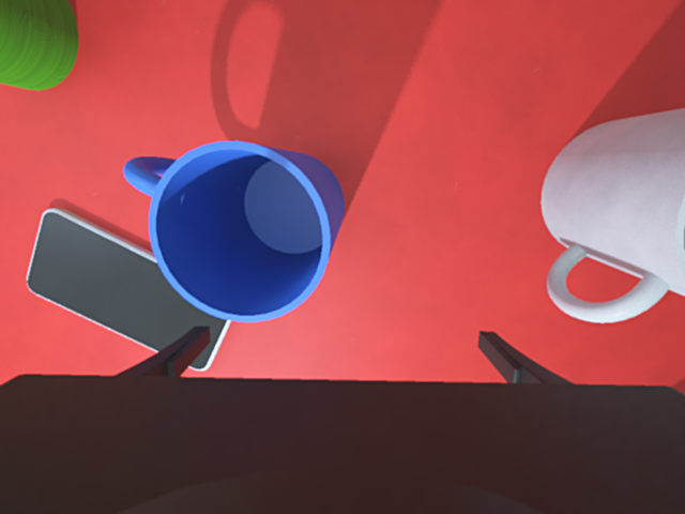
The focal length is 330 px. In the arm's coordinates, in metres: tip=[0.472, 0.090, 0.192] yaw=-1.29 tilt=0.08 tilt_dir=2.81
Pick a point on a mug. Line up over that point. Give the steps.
Mug: at (241, 225)
Where the gripper would land: (353, 246)
Offset right in the picture ≈ -0.076 m
Offset up in the picture ≈ 0.017 m
Picture right, in the arm's axes = (cos(yaw), sin(yaw)) = (cos(-1.29), sin(-1.29)) = (0.277, -0.961)
Picture up, in the arm's axes = (-sin(yaw), cos(yaw)) = (0.961, 0.277)
Move = offset right · picture right + offset up · picture up = -0.076 · (0.277, -0.961) + 0.017 · (0.961, 0.277) = (-0.005, 0.078) m
New position = tip + move = (0.472, 0.090) + (-0.005, 0.078) = (0.467, 0.168) m
Distance to move = √((-0.005)² + 0.078²) = 0.078 m
Lined up already (within 0.02 m)? 0.078 ≥ 0.02, so no
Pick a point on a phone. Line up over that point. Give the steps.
Phone: at (115, 285)
Where the gripper would land: (353, 246)
Offset right in the picture ≈ -0.183 m
Offset up in the picture ≈ -0.033 m
Picture right, in the arm's axes = (cos(yaw), sin(yaw)) = (cos(-1.29), sin(-1.29)) = (0.277, -0.961)
Picture up, in the arm's axes = (-sin(yaw), cos(yaw)) = (0.961, 0.277)
Move = offset right · picture right + offset up · picture up = -0.183 · (0.277, -0.961) + (-0.033) · (0.961, 0.277) = (-0.082, 0.167) m
New position = tip + move = (0.472, 0.090) + (-0.082, 0.167) = (0.390, 0.257) m
Distance to move = √((-0.082)² + 0.167²) = 0.186 m
Lined up already (within 0.02 m)? 0.186 ≥ 0.02, so no
